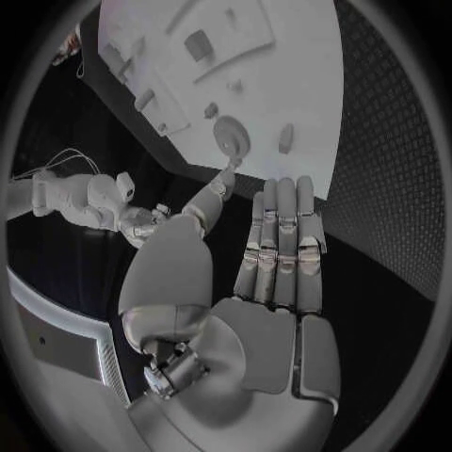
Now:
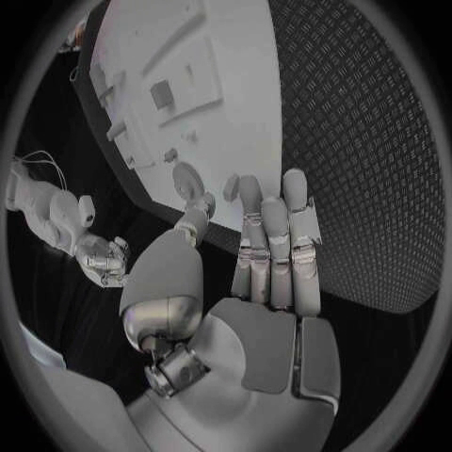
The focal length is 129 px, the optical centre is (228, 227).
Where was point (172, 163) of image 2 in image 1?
[213, 119]
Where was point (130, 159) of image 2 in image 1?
[161, 126]
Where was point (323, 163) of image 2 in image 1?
[383, 119]
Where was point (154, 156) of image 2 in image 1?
[190, 116]
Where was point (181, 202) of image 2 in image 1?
[224, 160]
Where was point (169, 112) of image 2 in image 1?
[208, 63]
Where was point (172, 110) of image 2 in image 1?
[211, 61]
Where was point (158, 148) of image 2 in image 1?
[195, 106]
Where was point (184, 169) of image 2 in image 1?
[226, 124]
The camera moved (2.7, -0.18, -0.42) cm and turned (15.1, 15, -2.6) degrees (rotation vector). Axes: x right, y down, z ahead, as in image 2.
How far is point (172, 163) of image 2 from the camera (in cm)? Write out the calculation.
In image 1: (213, 119)
Lens distortion: too large to triangulate
Depth ≈ 20.3 cm
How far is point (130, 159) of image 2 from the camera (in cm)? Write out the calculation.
In image 1: (161, 126)
Lens distortion: too large to triangulate
Depth ≈ 22.6 cm
